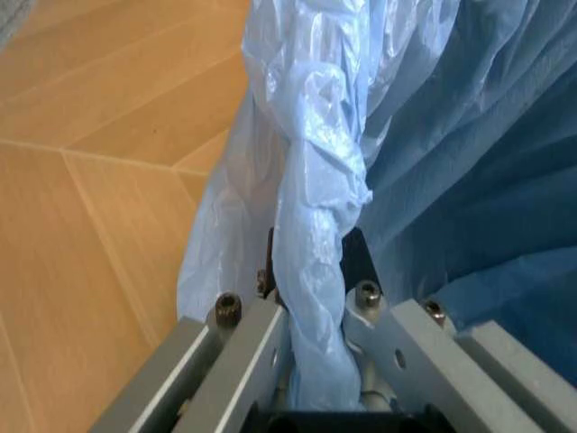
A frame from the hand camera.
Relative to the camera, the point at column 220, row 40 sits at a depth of 27 in.
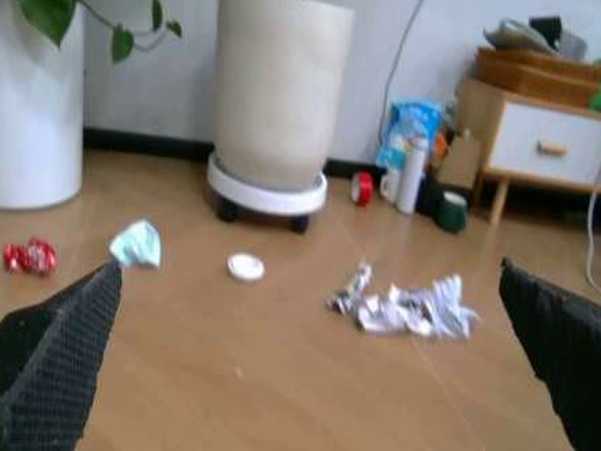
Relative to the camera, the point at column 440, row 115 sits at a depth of 71 in.
